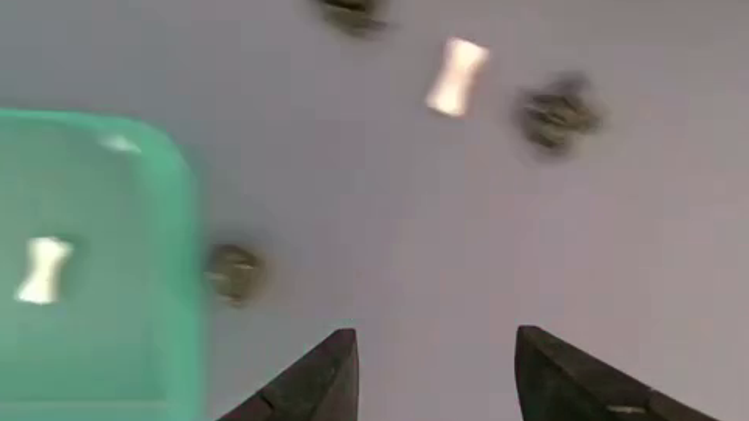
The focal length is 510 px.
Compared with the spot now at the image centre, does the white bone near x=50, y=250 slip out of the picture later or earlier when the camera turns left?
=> later
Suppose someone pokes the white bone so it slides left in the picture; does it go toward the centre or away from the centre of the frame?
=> away from the centre
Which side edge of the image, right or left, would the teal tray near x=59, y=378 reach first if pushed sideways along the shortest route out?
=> left
